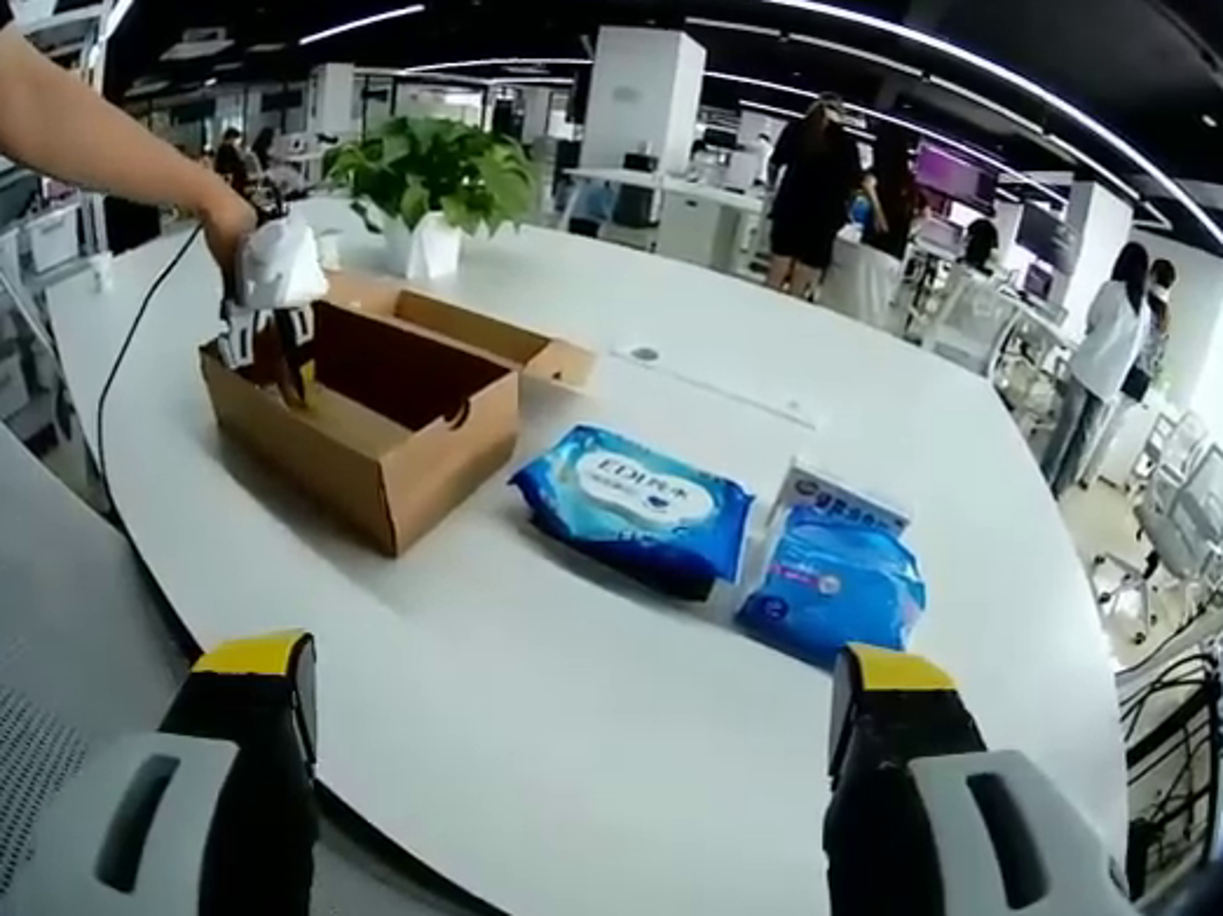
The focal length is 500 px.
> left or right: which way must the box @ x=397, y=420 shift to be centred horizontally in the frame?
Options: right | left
right
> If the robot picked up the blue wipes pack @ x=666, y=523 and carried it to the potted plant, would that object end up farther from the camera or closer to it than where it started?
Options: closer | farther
farther
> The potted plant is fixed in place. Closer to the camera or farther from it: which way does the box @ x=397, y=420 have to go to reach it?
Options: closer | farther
farther
